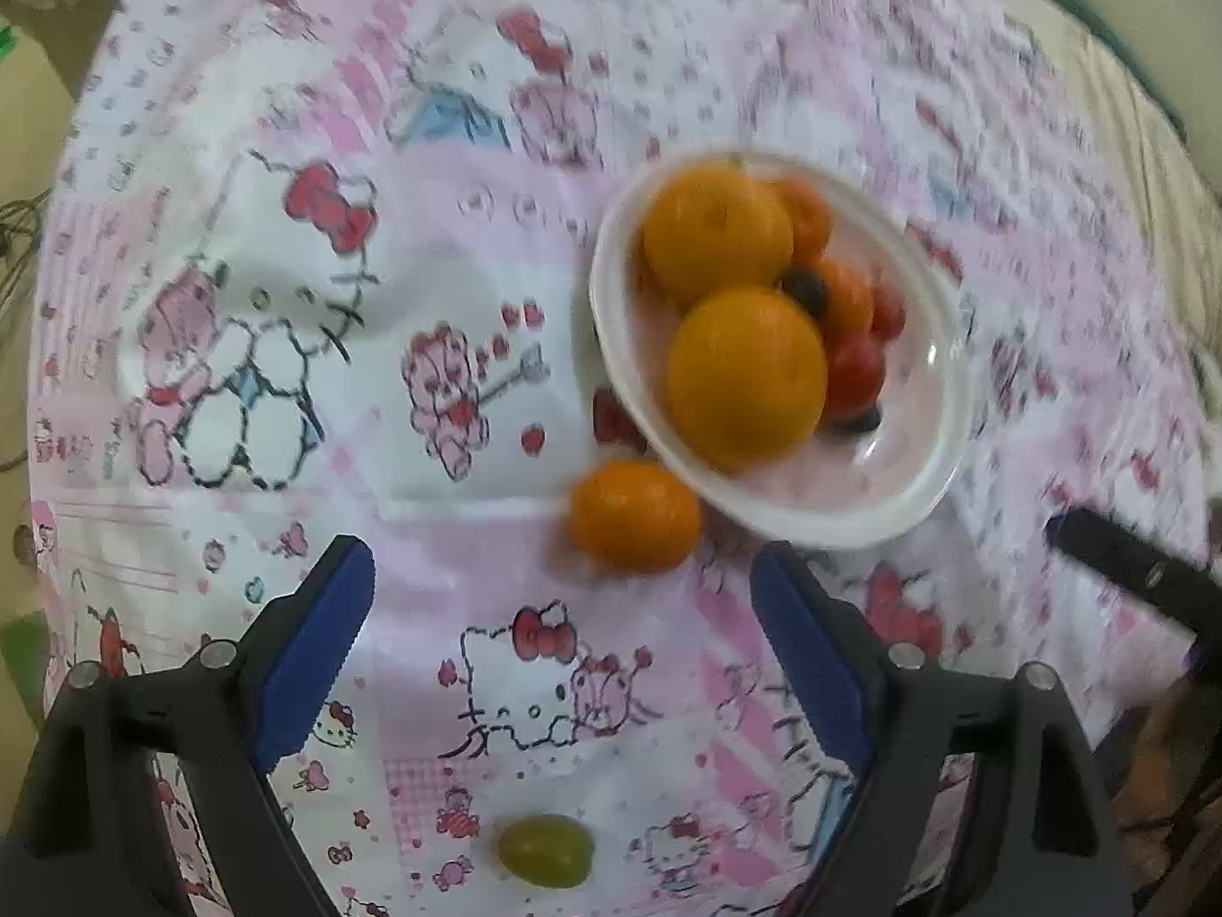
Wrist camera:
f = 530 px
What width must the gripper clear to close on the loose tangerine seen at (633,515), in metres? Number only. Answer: 0.046
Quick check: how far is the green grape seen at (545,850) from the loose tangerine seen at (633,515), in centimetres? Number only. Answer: 11.8
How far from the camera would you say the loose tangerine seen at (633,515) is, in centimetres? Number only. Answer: 16.0
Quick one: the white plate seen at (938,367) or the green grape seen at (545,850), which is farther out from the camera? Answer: white plate
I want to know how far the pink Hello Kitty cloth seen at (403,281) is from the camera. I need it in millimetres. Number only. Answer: 184
